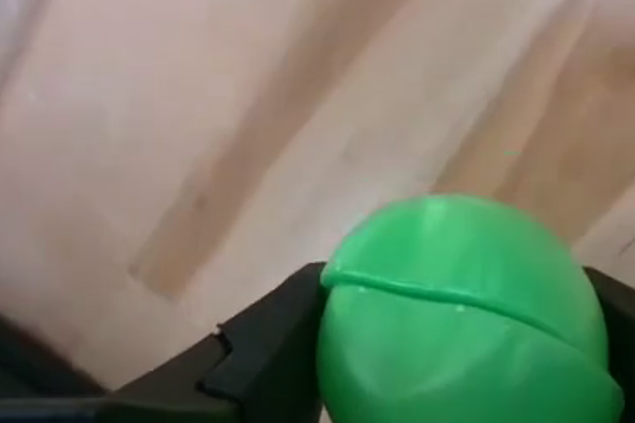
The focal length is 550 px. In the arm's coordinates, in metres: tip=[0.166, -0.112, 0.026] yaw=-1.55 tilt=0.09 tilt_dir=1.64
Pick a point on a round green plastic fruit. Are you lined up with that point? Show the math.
Round green plastic fruit: pixel (458, 341)
Going straight down, the gripper lands at: (451, 289)
Offset right in the image ≈ 0.001 m
Offset up in the image ≈ 0.012 m (as if seen from straight overhead; perspective puts the point's pixel below the landing spot)
Image right, in the arm's axes = (cos(yaw), sin(yaw)) = (cos(-1.55), sin(-1.55)) = (0.021, -1.000)
Image up, in the arm's axes = (-sin(yaw), cos(yaw)) = (1.000, 0.021)
Move = offset right · image right + offset up · image up = 0.001 · (0.021, -1.000) + 0.012 · (1.000, 0.021) = (0.012, -0.001) m
New position = tip + move = (0.166, -0.112) + (0.012, -0.001) = (0.178, -0.113) m
Length of the move = √(0.012² + (-0.001)²) = 0.012 m
Lined up (within 0.02 m)? 0.012 < 0.02, so yes
